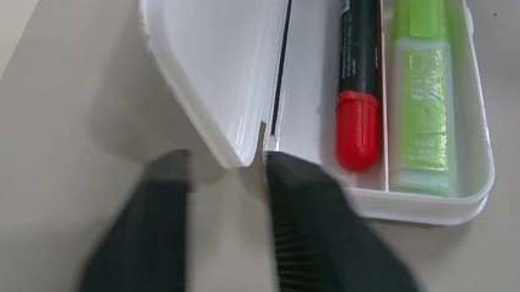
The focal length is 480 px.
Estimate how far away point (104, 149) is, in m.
0.25
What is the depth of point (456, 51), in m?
0.23
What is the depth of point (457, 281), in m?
0.18
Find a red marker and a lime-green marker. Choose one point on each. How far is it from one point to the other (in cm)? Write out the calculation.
Red marker: at (356, 73), depth: about 21.4 cm
Lime-green marker: at (424, 104), depth: about 20.2 cm
Difference in the image plane: about 2.9 cm
Depth difference = 21.4 - 20.2 = 1.2 cm
Distance = sqrt(difference in the image plane^2 + depth difference^2) = sqrt(2.9^2 + 1.2^2) = 3.1 cm
